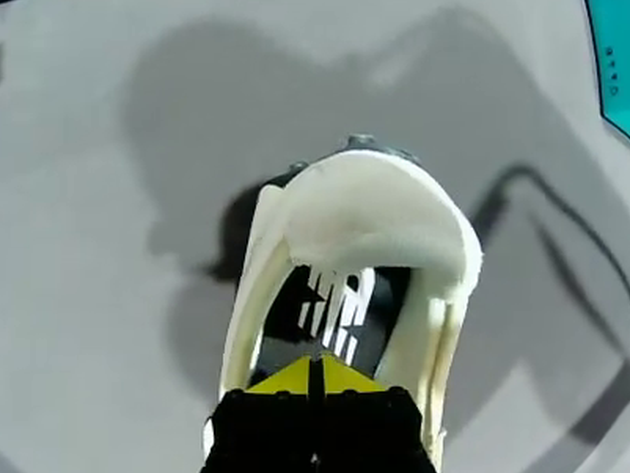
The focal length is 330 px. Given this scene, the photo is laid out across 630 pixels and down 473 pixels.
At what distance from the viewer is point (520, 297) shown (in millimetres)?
199

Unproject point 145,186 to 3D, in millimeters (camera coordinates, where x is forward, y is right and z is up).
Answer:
(172, -97, 29)

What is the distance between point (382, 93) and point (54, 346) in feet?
0.906

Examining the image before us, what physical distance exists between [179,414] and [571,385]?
32.5 centimetres

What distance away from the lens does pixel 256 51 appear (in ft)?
0.560

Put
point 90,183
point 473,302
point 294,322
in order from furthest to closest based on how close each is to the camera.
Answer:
point 473,302, point 90,183, point 294,322

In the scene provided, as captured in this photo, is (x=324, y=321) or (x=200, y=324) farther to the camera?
(x=200, y=324)

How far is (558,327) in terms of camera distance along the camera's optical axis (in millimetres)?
205

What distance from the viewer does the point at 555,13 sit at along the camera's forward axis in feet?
0.602

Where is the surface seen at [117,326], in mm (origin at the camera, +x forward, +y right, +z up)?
(177, -124, -56)

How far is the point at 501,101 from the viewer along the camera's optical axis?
18.6cm

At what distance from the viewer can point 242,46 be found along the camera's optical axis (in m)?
0.170

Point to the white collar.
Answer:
[360,212]

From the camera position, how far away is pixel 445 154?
185 millimetres

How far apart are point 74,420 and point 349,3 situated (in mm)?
356

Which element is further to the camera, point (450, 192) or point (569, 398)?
point (569, 398)

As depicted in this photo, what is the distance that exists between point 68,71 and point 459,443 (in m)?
0.395

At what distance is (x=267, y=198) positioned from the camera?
0.567ft
